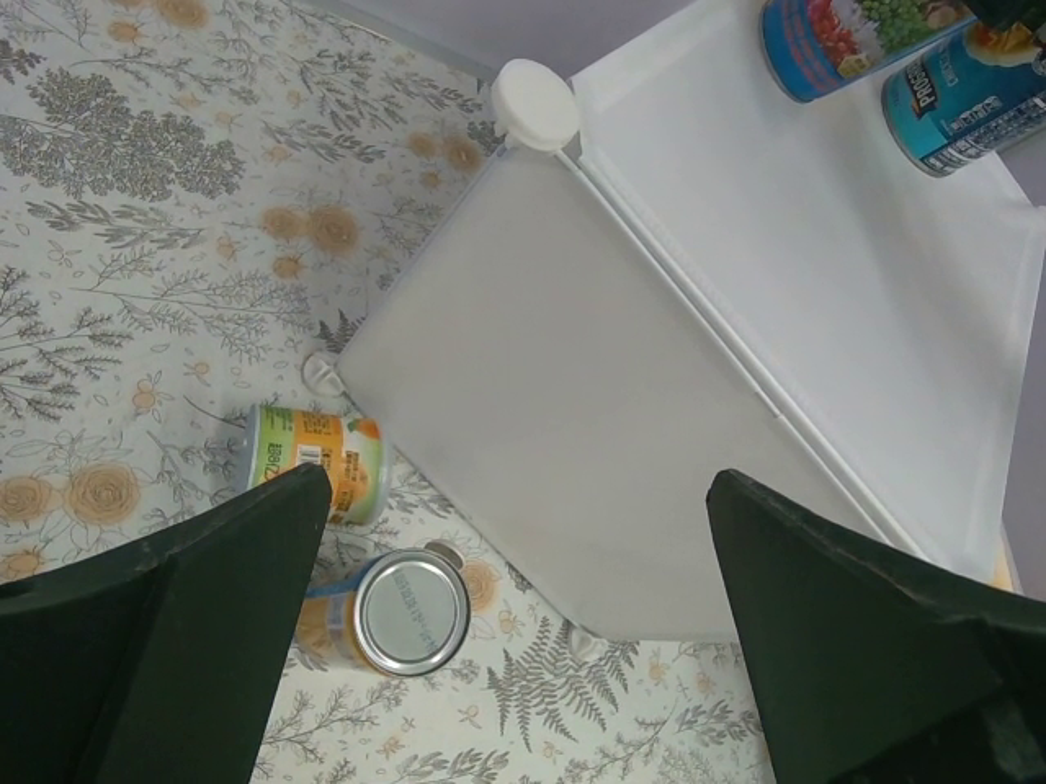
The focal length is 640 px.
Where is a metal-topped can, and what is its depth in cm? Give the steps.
Position in the image: (394, 619)
Edge pixels: (370, 563), (396, 674)
Apparent size = sqrt((396 - 370)**2 + (674 - 563)**2) = 114 px
Real size ~ 5.6 cm
Distance from the camera = focal length * real size / apparent size = 640 * 5.6 / 114 = 31.4 cm
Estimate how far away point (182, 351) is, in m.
0.441
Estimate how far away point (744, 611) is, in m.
0.126
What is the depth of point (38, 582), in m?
0.083
